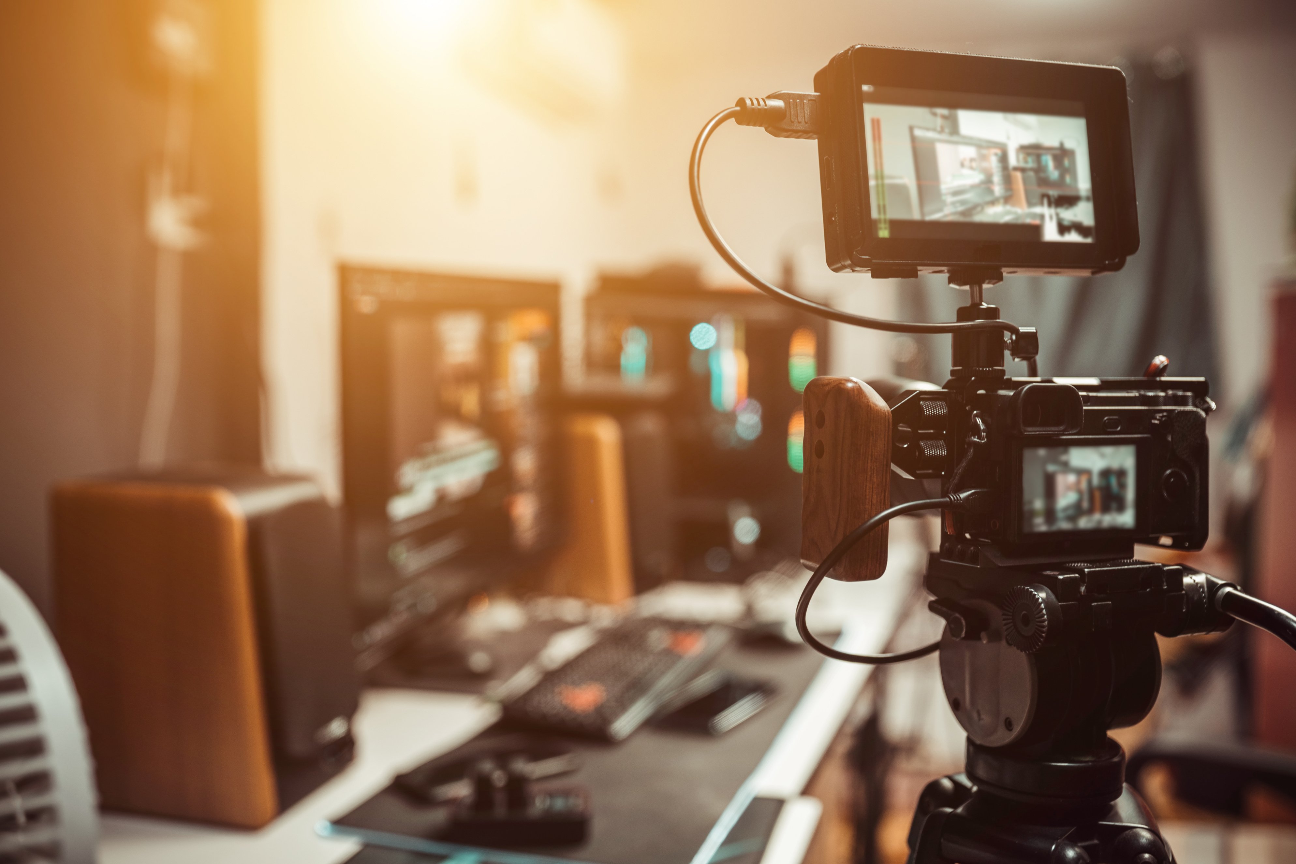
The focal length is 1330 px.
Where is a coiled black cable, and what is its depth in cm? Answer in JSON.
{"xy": [787, 294], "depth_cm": 67.9}
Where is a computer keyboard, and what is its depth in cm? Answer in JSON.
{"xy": [618, 678], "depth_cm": 113.2}
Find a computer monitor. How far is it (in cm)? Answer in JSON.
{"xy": [445, 440], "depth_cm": 119.3}
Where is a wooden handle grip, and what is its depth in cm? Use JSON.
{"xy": [845, 473], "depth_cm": 65.1}
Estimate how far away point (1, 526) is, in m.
1.100
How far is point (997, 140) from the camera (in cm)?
68.7
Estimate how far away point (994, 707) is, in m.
0.667
